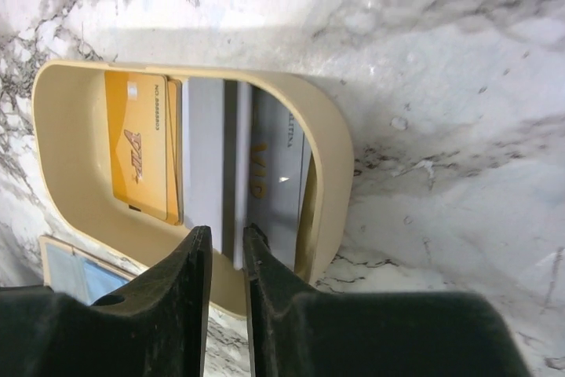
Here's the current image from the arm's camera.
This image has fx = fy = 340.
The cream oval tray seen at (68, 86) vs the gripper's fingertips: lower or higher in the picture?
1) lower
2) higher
2)

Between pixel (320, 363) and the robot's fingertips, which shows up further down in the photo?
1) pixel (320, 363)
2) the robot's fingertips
1)

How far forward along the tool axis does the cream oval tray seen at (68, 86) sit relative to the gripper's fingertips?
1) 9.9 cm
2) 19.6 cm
1)

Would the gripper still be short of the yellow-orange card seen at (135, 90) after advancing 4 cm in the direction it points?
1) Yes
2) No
1)

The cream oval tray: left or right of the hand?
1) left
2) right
1)

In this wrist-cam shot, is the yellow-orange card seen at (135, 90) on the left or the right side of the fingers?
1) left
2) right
1)

